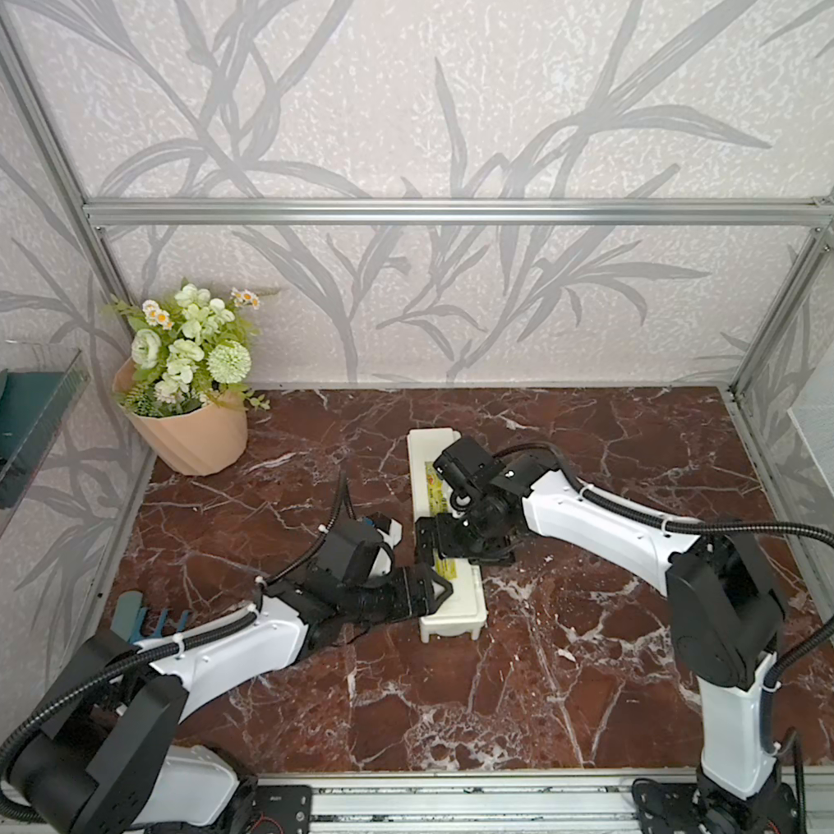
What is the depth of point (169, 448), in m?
1.00
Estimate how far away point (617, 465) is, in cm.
111.1
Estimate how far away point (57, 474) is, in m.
0.93
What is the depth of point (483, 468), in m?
0.74
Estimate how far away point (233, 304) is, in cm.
90.4
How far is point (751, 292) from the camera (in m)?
1.11
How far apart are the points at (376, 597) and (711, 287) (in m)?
0.83
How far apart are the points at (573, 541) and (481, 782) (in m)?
0.39
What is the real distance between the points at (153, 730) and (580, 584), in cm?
68.8
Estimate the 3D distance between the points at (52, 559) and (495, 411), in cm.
79.5
